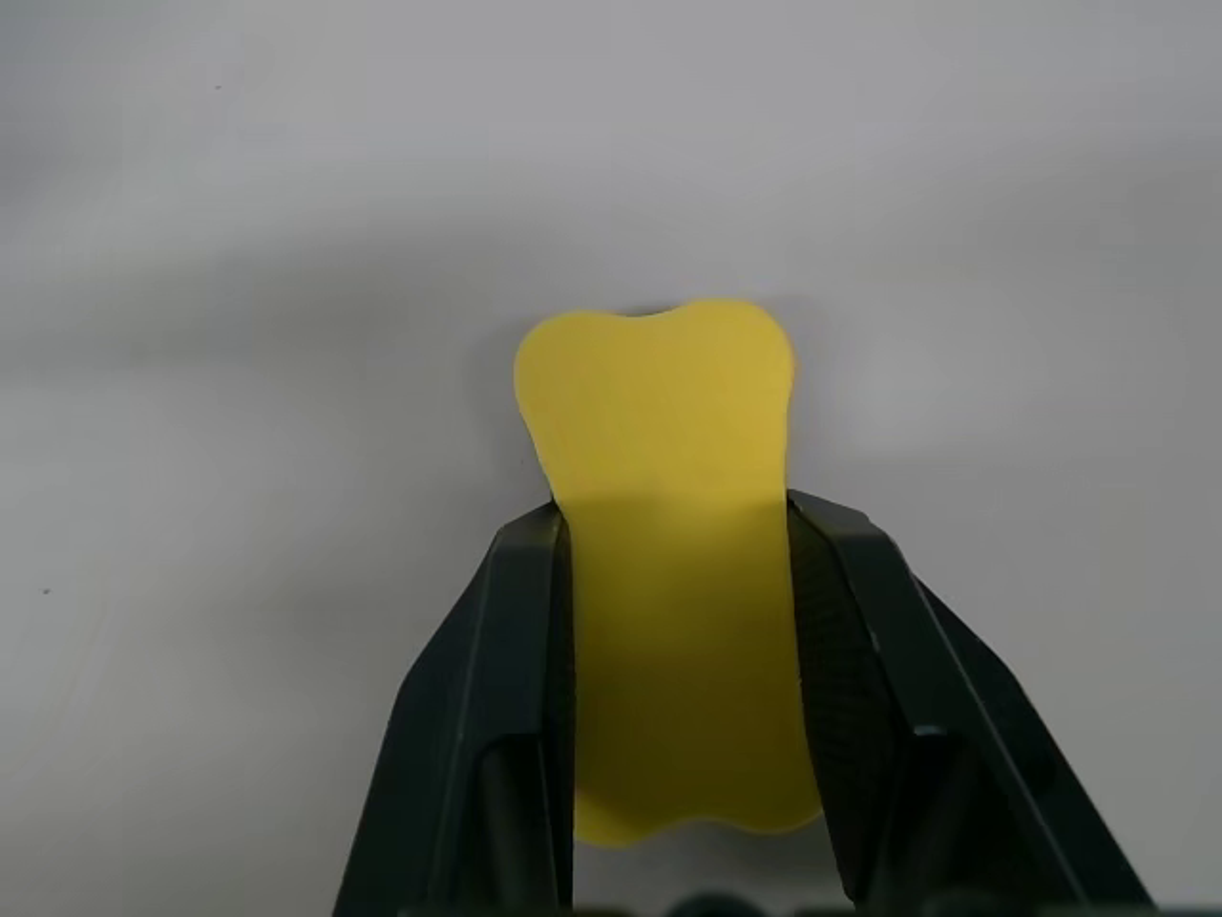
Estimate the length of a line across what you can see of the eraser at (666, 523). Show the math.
Real size ≈ 6.1 cm
Edges: (649, 313), (692, 819)
Size in the image = √((692 − 649)² + (819 − 313)²) = 508 px
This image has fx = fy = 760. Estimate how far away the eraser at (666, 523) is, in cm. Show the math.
Distance from the camera = focal length × real size ÷ size in the image = 760 × 6.1 ÷ 508 = 9.1 cm
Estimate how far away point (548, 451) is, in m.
0.092
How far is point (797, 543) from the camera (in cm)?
8.6
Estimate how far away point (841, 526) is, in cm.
8.0
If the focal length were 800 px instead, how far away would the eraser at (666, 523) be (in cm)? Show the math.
Distance from the camera = focal length × real size ÷ size in the image = 800 × 6.1 ÷ 508 = 9.6 cm
